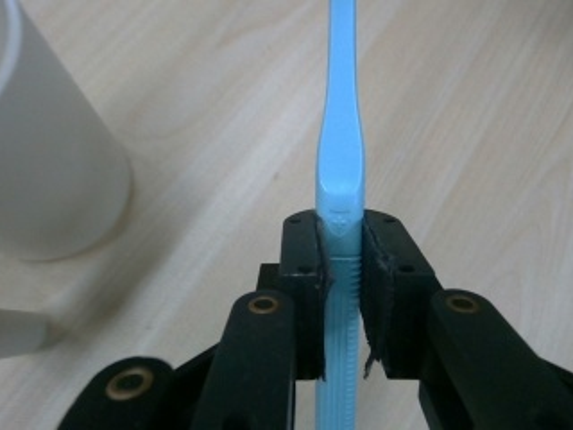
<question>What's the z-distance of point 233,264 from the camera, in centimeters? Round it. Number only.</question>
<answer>18</answer>
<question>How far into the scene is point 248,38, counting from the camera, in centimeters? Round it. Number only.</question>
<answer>22</answer>
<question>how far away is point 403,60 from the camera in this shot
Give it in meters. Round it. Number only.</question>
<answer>0.22</answer>
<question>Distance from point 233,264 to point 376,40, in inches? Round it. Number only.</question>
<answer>6</answer>
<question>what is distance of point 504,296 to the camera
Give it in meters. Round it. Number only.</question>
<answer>0.18</answer>
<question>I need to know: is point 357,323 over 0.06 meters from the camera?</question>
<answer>yes</answer>
